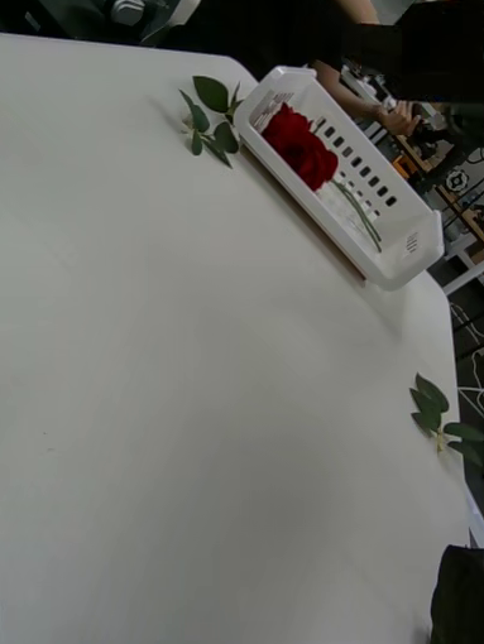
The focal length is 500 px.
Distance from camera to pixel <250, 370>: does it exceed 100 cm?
No

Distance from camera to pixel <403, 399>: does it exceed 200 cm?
No

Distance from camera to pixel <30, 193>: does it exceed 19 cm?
Yes

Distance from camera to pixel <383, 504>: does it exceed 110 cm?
No

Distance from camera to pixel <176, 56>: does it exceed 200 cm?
No

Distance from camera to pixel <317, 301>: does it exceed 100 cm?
No

